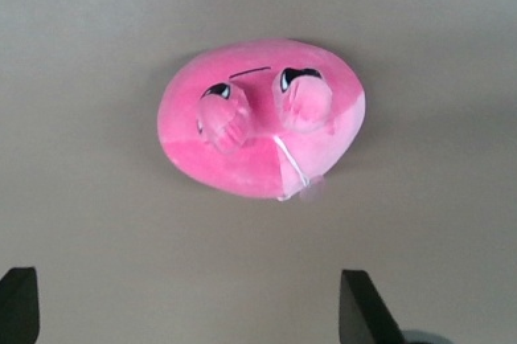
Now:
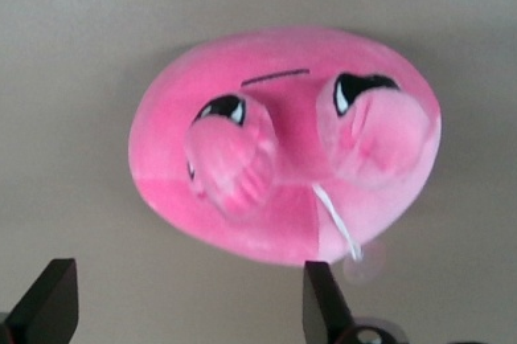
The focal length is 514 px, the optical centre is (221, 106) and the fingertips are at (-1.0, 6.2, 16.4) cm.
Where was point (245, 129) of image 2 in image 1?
[229, 101]
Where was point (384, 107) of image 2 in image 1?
[305, 85]
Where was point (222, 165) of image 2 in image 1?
[217, 120]
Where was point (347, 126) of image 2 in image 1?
[286, 97]
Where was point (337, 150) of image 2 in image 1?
[283, 111]
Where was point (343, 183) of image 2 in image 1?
[291, 134]
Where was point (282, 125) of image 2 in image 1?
[253, 101]
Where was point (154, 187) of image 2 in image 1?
[175, 147]
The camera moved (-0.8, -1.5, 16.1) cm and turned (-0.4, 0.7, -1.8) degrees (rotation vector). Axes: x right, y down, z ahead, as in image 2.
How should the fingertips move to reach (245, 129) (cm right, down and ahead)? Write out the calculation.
Match in image 1: (229, 101)
Lens distortion: small
With the camera's turn undone = (229, 101) rotated by (0.4, -0.7, 1.8) degrees = (223, 98)
Parallax in y = 98 − 129 = -31 px
Pixels from centre = 98 − 106 = -8 px
Depth = (focal length × move down − pixels from centre × move ahead) / parallax = (514 × (-1.5) − (-8) × 16.1) / (-31) = (-771 − (-128.8)) / (-31) = -642.2 / (-31) = 20.7 cm
Right of the camera = (x − centre x) × depth / focal length = (245 − 221) × 20.7 / 514 = 1.0 cm
Down from the camera = (y − centre y) × depth / focal length = (129 − 106) × 20.7 / 514 = 0.9 cm
From the fingertips = (right, down, depth) − fingertips = (1.0, 0.9, 20.7) − (-1.0, 6.2, 16.4) = (2.0, -5.3, 4.3) cm
Would closing now pinch that exact spot? no
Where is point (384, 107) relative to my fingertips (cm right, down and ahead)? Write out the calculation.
Match in image 1: (305, 85)
Lens distortion: small
With the camera's turn undone = (305, 85) rotated by (0.4, -0.7, 1.8) degrees = (299, 84)
Parallax in x = 299 − 384 = -85 px
Pixels from centre = 299 − 221 = 78 px
Depth = (focal length × move right − pixels from centre × move ahead) / parallax = (514 × (-0.8) − 78 × 16.1) / (-85) = (-411.2 − 1255.8) / (-85) = -1667 / (-85) = 19.6 cm
Right of the camera = (x − centre x) × depth / focal length = (384 − 221) × 19.6 / 514 = 6.2 cm
Down from the camera = (y − centre y) × depth / focal length = (107 − 106) × 19.6 / 514 = 0.0 cm
From the fingertips = (right, down, depth) − fingertips = (6.2, 0.0, 19.6) − (-1.0, 6.2, 16.4) = (7.2, -6.2, 3.2) cm
Would closing now pinch that exact spot? no
